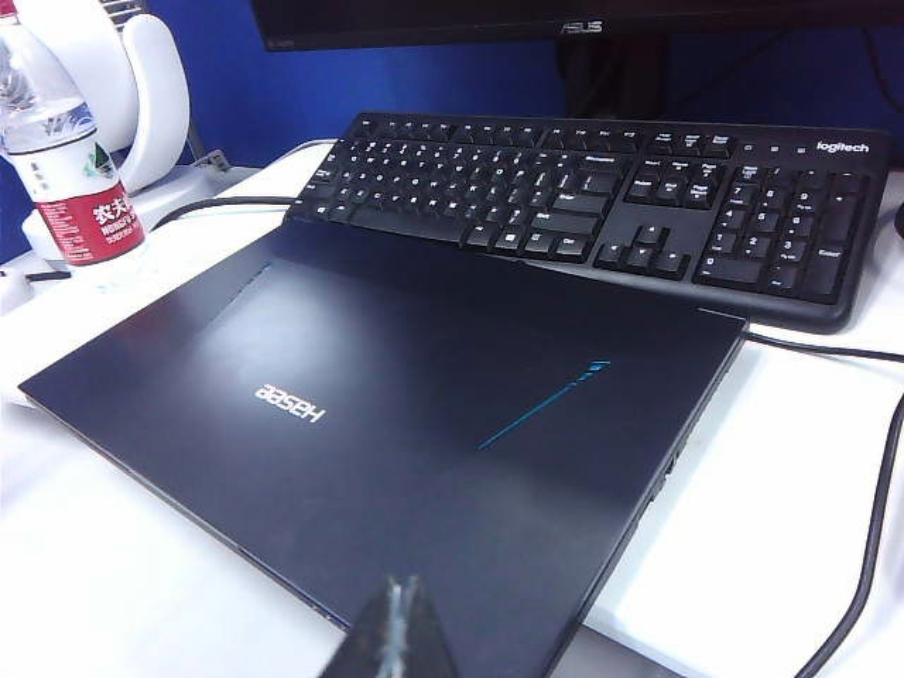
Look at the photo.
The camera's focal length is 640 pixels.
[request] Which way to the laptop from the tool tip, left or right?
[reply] From what I can see, left.
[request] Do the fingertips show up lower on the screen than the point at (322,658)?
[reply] No.
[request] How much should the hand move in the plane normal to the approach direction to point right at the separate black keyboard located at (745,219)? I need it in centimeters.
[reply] Move the gripper 17.9cm to the right and 6.5cm down.
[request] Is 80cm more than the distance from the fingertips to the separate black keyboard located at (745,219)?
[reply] Yes
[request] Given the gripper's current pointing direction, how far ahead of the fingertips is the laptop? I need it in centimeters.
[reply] Looks like 19.7cm.
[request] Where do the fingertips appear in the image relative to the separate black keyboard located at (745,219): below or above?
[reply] In the image, the fingertips are below the separate black keyboard located at (745,219).
